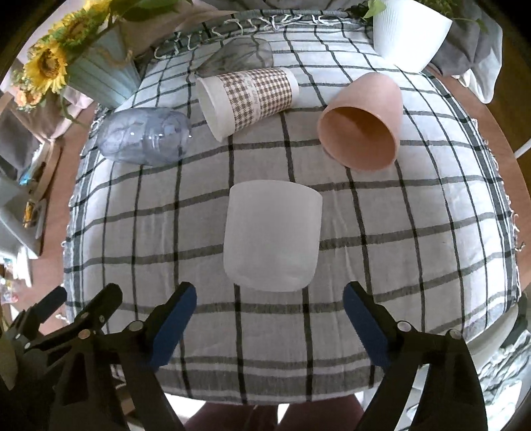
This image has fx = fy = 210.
Pushing the pink cup near 358,127 to the frosted white cup near 273,219 moves it, in depth from the camera, closer
The frosted white cup near 273,219 is offset from the checked cloth near 423,231, in the camera's directions, by 153 mm to the left, 8 mm up and 45 mm back.
In the image, the pink cup near 358,127 is, relative to the frosted white cup near 273,219, on the right.
In image terms, the vertical direction the checked cloth near 423,231 must move to reach the pink cup near 358,127 is up.
